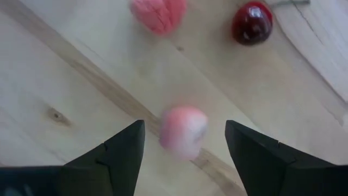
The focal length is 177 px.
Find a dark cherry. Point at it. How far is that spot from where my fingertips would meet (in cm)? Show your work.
Where the fingertips would meet: pixel (191, 128), depth ≈ 10.9 cm
Dark cherry: pixel (251, 25), depth ≈ 10.0 cm
Ahead = object depth − fingertip depth = 10.0 − 10.9 = -0.9 cm
Right of the fingertips ≈ 3.4 cm
Down from the fingertips ≈ -6.1 cm
Straight-line distance = √(ahead² + right² + down²) = √((-0.9)² + 3.4² + (-6.1)²) = 7.0 cm
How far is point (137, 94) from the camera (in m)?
0.13
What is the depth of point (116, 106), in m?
0.13
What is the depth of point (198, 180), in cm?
14.4
